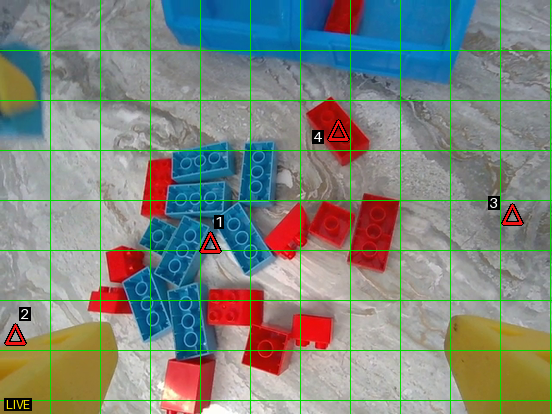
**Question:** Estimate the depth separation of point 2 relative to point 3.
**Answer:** Estimated 7.8 centimeters.

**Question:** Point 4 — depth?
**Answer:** Estimated at 32.9 centimeters.

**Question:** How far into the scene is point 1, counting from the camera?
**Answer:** That's 34.0 centimeters.

